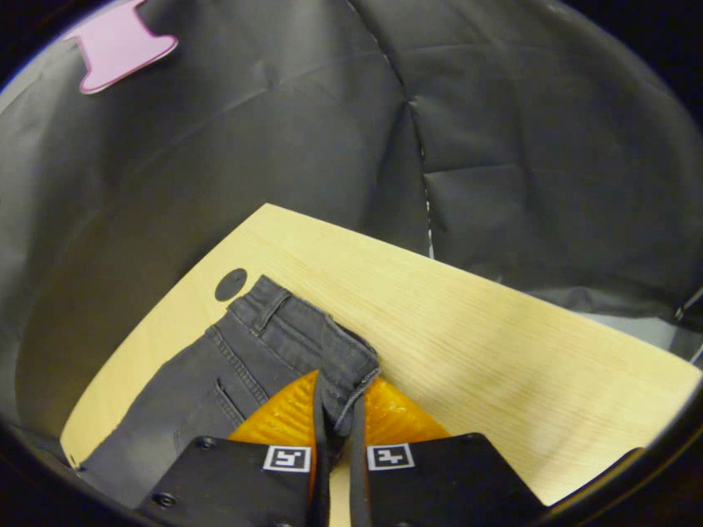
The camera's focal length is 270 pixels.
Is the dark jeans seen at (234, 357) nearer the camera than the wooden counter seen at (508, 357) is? No
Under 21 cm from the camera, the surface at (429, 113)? No
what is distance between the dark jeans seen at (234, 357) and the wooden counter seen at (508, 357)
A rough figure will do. 21 cm
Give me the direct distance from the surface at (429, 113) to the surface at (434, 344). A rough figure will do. 60 cm
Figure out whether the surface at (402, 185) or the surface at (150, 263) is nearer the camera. The surface at (150, 263)
